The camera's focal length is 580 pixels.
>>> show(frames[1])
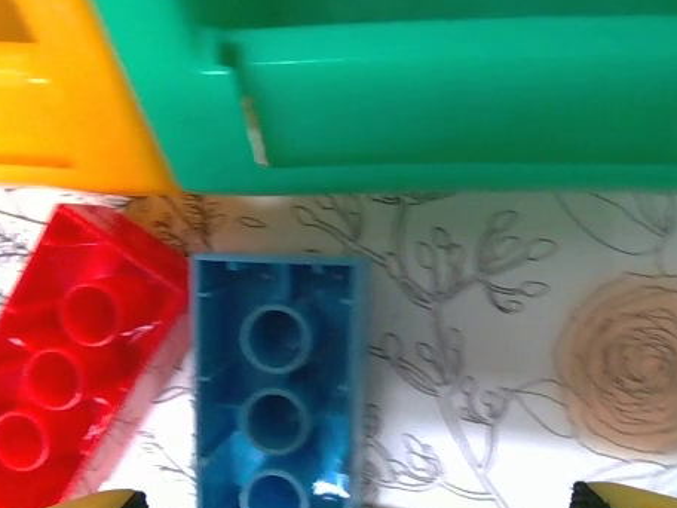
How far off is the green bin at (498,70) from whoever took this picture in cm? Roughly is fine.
8cm

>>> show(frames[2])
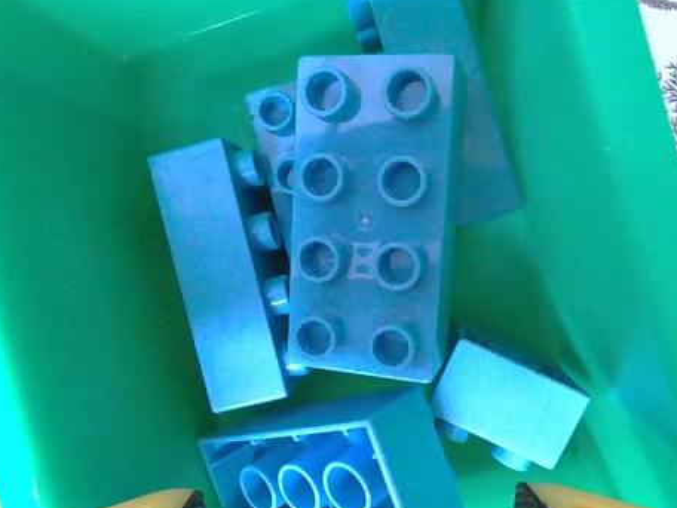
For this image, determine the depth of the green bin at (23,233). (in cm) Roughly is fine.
11cm

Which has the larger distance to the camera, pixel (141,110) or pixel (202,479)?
pixel (141,110)

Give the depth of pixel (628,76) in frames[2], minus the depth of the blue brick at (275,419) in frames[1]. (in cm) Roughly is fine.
-3cm

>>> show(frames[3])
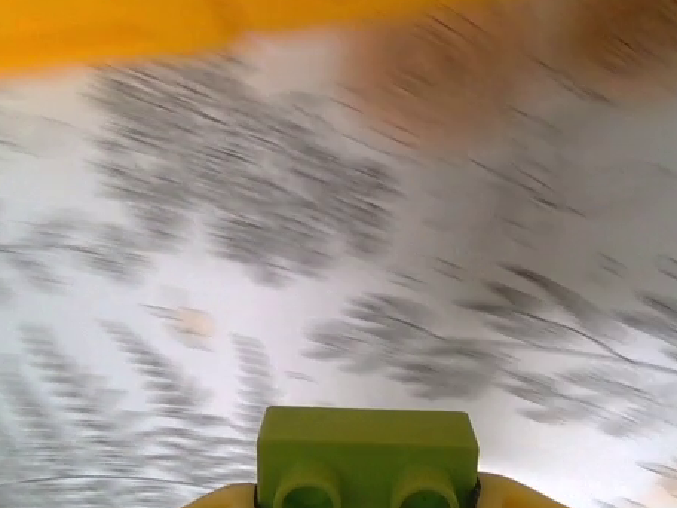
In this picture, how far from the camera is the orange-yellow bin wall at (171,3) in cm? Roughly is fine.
15cm

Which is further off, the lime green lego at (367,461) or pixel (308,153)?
pixel (308,153)

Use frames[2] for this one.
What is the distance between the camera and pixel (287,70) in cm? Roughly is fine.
17cm

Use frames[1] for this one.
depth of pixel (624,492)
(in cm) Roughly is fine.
8cm

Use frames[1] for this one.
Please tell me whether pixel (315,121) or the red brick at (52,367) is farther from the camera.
the red brick at (52,367)

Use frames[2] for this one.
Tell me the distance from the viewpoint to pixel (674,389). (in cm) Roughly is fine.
8cm

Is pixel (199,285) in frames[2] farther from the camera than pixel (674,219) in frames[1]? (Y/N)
Y

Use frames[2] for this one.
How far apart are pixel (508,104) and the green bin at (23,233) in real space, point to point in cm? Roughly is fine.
10cm

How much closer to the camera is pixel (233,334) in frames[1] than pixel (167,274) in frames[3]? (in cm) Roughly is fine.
4cm

